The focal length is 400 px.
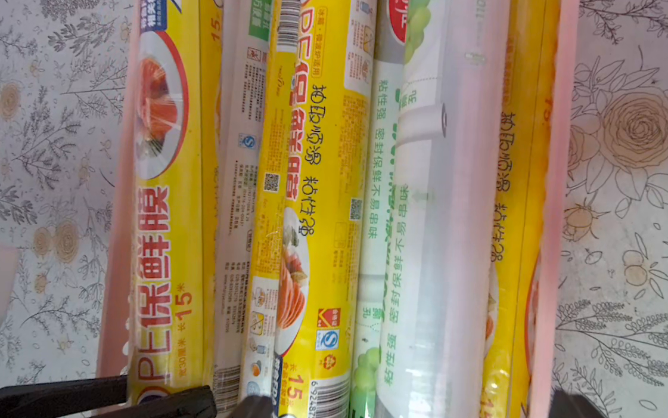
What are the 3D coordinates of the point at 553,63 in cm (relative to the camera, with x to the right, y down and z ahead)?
(10.2, -6.3, 17.0)

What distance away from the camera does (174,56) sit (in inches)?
8.54

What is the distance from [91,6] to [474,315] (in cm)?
47.4

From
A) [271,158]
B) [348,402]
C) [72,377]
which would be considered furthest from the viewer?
[72,377]

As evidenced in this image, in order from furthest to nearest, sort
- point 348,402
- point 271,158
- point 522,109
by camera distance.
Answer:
point 271,158 → point 348,402 → point 522,109

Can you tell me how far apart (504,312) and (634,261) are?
81mm

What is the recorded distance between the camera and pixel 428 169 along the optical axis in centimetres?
17.2

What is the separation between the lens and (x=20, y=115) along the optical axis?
0.51 meters

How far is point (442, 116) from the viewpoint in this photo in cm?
16.9

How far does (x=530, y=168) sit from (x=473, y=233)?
4.1 centimetres

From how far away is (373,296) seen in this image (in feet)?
0.72

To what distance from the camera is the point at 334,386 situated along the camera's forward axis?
0.21 m

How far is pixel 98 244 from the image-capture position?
16.89 inches

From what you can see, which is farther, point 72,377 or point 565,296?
point 72,377

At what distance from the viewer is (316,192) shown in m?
0.20

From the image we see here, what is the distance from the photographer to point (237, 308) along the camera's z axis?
0.913ft

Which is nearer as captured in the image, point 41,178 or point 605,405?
point 605,405

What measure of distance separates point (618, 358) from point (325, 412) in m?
0.15

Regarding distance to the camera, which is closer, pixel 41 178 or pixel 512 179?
pixel 512 179

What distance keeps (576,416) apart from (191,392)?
0.20 m

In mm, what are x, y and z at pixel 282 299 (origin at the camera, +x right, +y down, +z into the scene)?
(-24, 43, 216)

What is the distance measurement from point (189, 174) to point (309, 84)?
0.08 meters

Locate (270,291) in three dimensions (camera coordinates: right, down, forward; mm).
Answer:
(-37, 47, 263)
